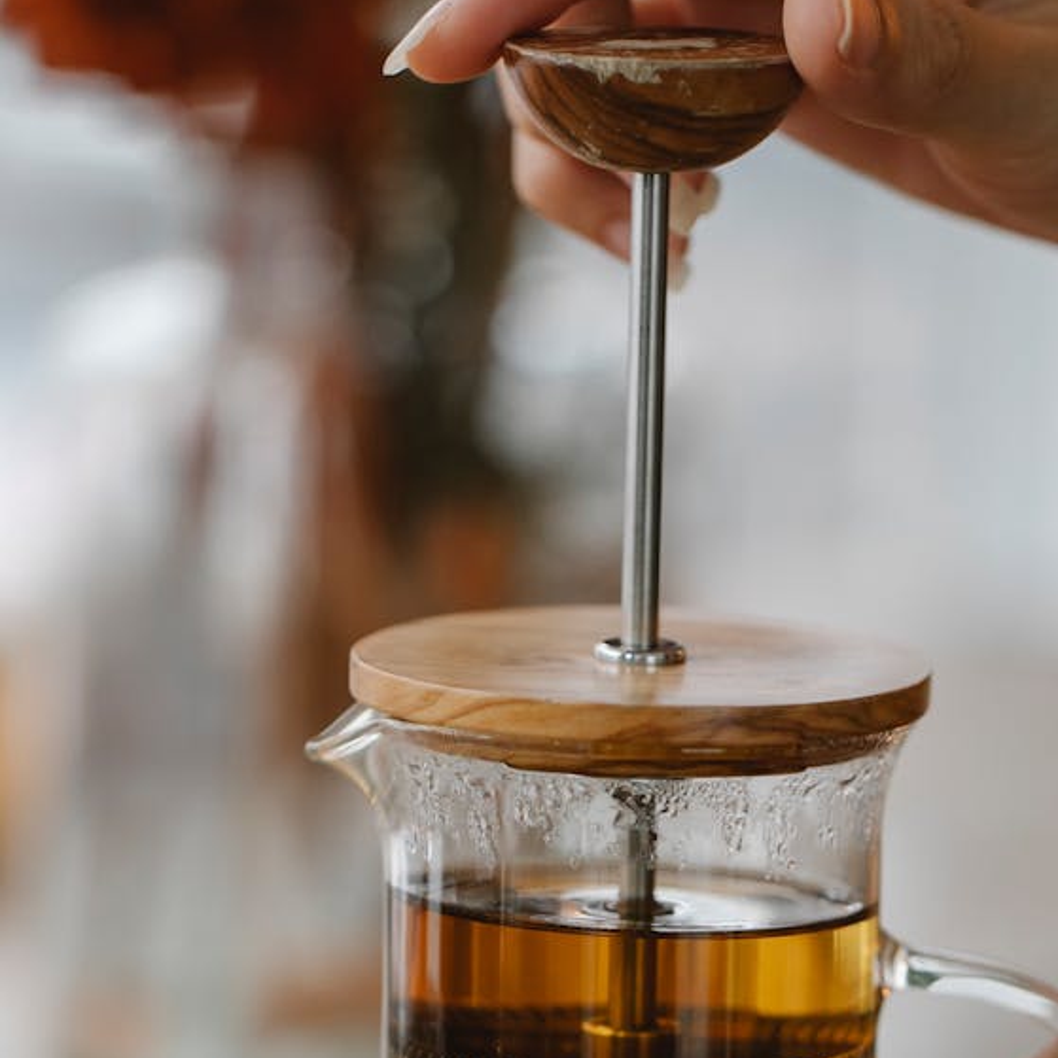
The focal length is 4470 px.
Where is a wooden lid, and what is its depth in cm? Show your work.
Position in the image: (642, 710)
Opposite edges: (349, 676), (924, 705)
Span in pixels = √((924 - 349)² + (705 - 676)²) = 576 px
Actual span ≈ 8.6 cm
Depth = focal length · actual span / span in pixels = 4470 · 8.6 / 576 = 66.7 cm
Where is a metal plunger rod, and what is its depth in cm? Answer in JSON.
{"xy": [648, 139], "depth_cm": 69.1}
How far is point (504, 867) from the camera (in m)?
0.685
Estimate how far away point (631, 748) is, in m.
0.658
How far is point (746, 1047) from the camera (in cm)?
68.1
